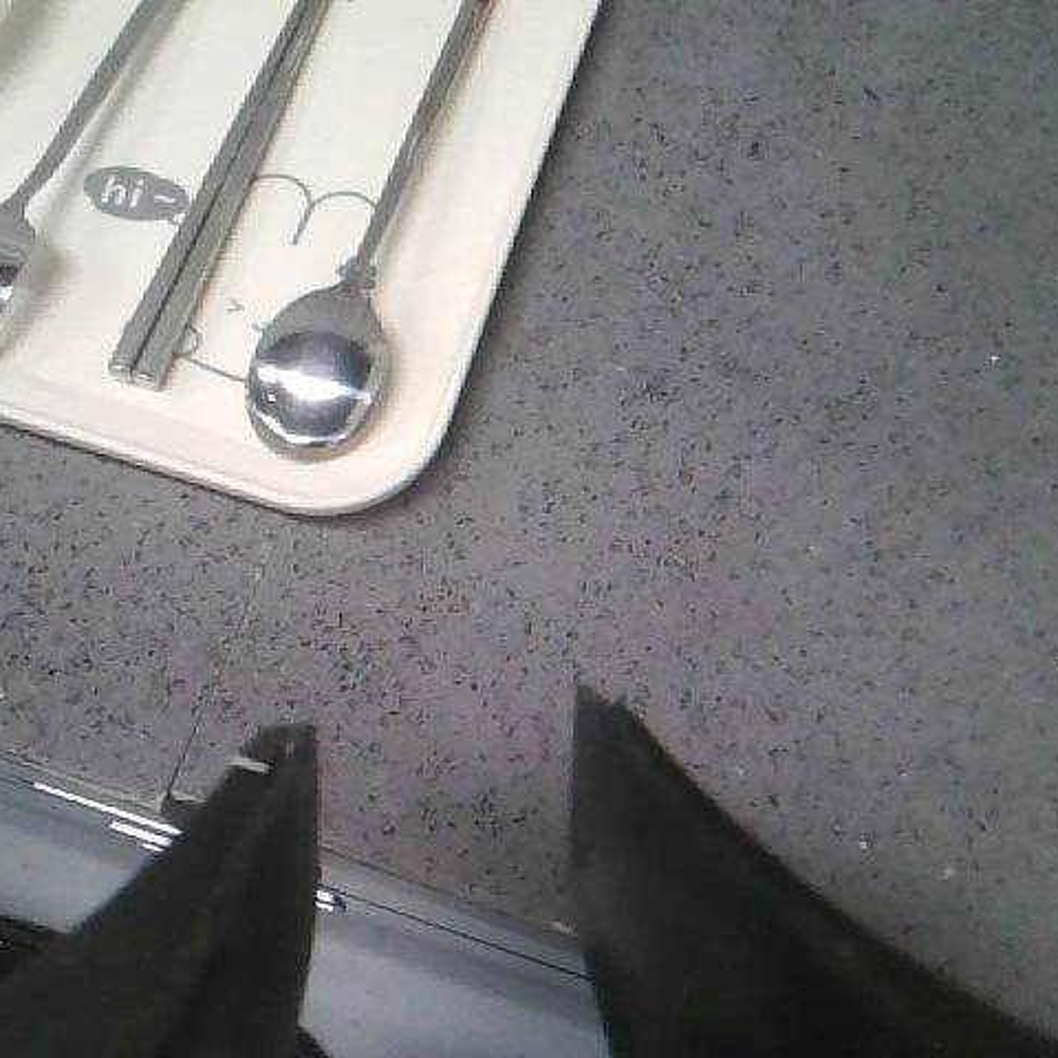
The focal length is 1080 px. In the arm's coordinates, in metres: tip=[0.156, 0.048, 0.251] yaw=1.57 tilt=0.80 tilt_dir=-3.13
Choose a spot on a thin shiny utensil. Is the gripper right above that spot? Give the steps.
Thin shiny utensil: pixel (144, 353)
Going straight down, the gripper lands at: (465, 917)
Offset right in the picture ≈ -0.086 m
Offset up in the picture ≈ 0.147 m
Picture right, in the arm's axes = (cos(yaw), sin(yaw)) = (cos(1.57), sin(1.57)) = (0.001, 1.000)
Picture up, in the arm's axes = (-sin(yaw), cos(yaw)) = (-1.000, 0.001)
Move = offset right · picture right + offset up · picture up = -0.086 · (0.001, 1.000) + 0.147 · (-1.000, 0.001) = (-0.147, -0.086) m
Goal = tip + move = (0.156, 0.048) + (-0.147, -0.086) = (0.009, -0.038) m
Length of the move = √((-0.147)² + (-0.086)²) = 0.170 m
Lined up (within 0.02 m)? 0.170 ≥ 0.02, so no
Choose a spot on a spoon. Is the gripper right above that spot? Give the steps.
Spoon: pixel (320, 364)
Going straight down, the gripper lands at: (465, 917)
Offset right in the picture ≈ -0.036 m
Offset up in the picture ≈ 0.138 m
Picture right, in the arm's axes = (cos(yaw), sin(yaw)) = (cos(1.57), sin(1.57)) = (0.001, 1.000)
Picture up, in the arm's axes = (-sin(yaw), cos(yaw)) = (-1.000, 0.001)
Move = offset right · picture right + offset up · picture up = -0.036 · (0.001, 1.000) + 0.138 · (-1.000, 0.001) = (-0.138, -0.036) m
Goal = tip + move = (0.156, 0.048) + (-0.138, -0.036) = (0.018, 0.012) m
Length of the move = √((-0.138)² + (-0.036)²) = 0.143 m
Lined up (within 0.02 m)? 0.143 ≥ 0.02, so no
